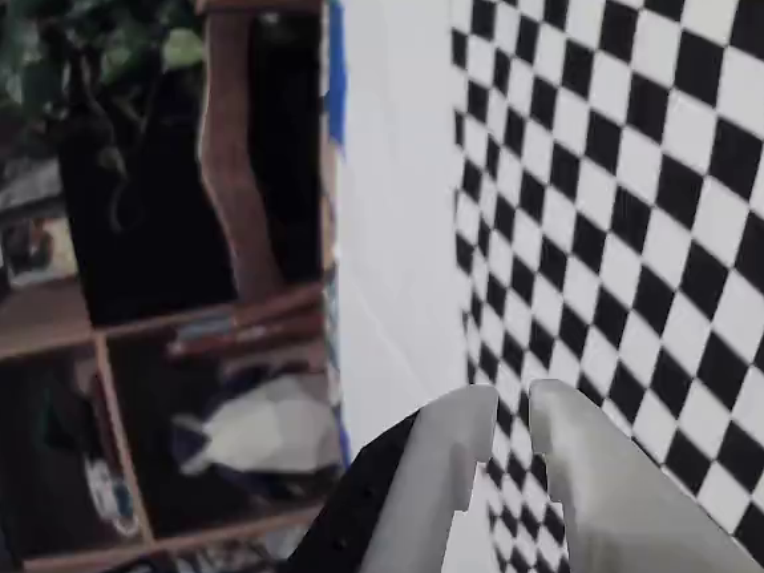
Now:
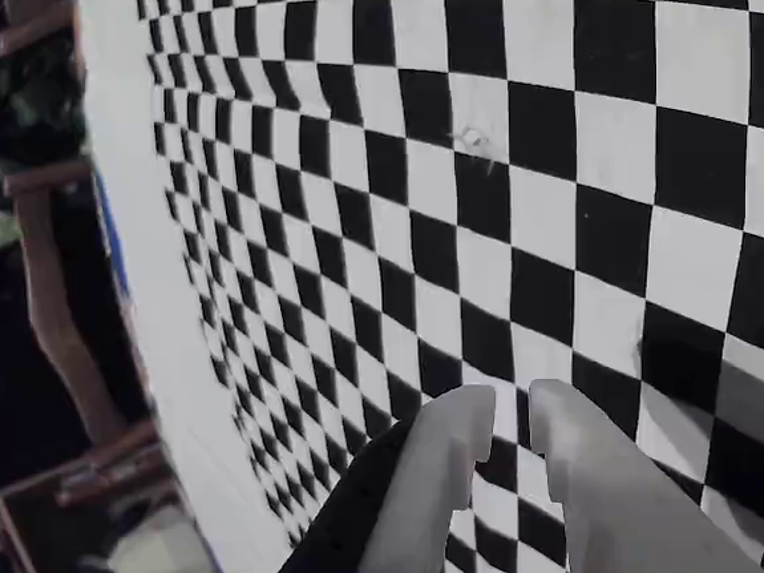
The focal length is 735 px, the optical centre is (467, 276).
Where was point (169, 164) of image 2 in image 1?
[472, 0]
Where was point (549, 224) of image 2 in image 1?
out of view
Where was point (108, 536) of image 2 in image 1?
[215, 397]
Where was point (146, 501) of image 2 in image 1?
[264, 367]
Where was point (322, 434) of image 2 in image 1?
[623, 361]
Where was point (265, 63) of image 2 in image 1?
out of view
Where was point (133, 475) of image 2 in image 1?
[261, 336]
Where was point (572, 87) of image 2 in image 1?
out of view
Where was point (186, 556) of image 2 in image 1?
[295, 435]
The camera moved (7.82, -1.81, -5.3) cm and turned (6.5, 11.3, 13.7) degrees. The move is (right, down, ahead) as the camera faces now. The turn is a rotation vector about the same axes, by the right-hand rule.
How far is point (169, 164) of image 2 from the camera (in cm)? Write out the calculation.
Match in image 1: (472, 0)
Lens distortion: too large to triangulate
Estimated depth: about 36.5 cm
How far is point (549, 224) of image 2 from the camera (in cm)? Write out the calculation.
Match in image 1: out of view, so can't triangulate
Estimated depth: about 16.3 cm
